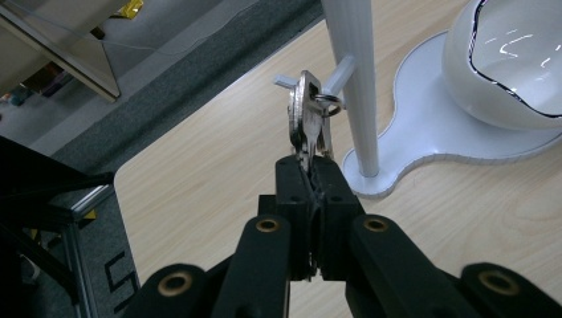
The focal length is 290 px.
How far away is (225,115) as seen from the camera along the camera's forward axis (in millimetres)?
430

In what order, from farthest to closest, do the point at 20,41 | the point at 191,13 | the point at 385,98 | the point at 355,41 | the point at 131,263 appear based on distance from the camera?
the point at 191,13 → the point at 20,41 → the point at 131,263 → the point at 385,98 → the point at 355,41

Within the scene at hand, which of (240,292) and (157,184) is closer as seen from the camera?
(240,292)

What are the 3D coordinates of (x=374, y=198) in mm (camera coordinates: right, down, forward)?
(102, 42, 307)

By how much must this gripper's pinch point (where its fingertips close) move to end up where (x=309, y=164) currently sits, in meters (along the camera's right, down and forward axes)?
(0.001, -0.004, 0.002)

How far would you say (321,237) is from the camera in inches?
3.21

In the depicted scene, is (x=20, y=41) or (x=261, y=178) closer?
(x=261, y=178)

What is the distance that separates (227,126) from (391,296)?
1.274 ft

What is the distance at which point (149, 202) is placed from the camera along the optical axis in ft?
1.339

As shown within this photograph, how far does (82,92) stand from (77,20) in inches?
28.47

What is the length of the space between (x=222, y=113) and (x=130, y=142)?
4.810 ft

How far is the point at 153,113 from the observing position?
171.6 centimetres

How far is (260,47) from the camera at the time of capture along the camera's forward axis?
5.489ft

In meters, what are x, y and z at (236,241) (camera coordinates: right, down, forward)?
(-0.051, 0.098, 0.337)

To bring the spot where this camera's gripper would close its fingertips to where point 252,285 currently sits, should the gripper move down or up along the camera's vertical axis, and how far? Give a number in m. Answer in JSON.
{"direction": "down", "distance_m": 0.017}

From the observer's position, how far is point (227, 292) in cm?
5.1

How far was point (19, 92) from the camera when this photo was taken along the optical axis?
2.430 m

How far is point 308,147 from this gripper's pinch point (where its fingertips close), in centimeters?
1.1

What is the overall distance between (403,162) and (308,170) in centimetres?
22.5

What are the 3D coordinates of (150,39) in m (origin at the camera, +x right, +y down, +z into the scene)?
(-0.969, -0.897, 2.139)

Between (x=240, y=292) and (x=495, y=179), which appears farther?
(x=495, y=179)

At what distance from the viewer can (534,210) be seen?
262 millimetres

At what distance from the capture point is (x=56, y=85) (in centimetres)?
231.8

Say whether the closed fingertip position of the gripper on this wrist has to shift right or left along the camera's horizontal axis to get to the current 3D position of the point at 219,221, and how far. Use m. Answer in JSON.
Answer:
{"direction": "left", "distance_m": 0.086}

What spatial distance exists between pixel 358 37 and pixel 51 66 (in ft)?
9.525

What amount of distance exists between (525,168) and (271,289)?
1.086ft

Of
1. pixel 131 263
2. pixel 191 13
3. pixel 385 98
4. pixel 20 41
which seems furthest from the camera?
pixel 191 13
